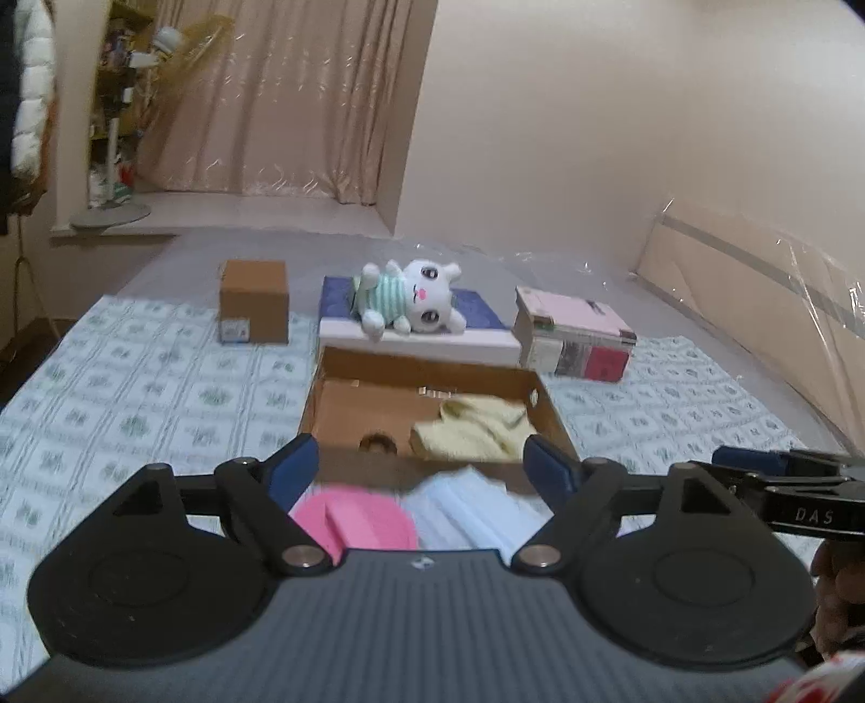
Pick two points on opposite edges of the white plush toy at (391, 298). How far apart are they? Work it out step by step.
True size ≈ 16.4 cm
Opposite edges: (353, 301), (451, 295)
Apparent size = √((451 − 353)² + (301 − 295)²) = 98 px
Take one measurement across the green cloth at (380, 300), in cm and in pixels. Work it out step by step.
True size ≈ 8.8 cm
Opposite edges: (353, 300), (404, 300)
Apparent size = 404 − 353 = 51 px
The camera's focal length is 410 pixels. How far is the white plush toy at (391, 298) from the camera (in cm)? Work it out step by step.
Depth = focal length × true size ÷ apparent size = 410 × 16.4 ÷ 98 = 68.6 cm
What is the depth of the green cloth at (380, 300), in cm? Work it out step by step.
Depth = focal length × true size ÷ apparent size = 410 × 8.8 ÷ 51 = 70.7 cm
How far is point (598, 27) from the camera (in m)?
1.184
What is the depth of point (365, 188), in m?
1.993
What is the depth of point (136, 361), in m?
0.534
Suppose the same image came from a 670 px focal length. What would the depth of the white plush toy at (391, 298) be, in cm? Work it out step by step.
Depth = focal length × true size ÷ apparent size = 670 × 16.4 ÷ 98 = 112.1 cm
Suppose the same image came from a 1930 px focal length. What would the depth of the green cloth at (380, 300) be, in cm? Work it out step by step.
Depth = focal length × true size ÷ apparent size = 1930 × 8.8 ÷ 51 = 333.0 cm
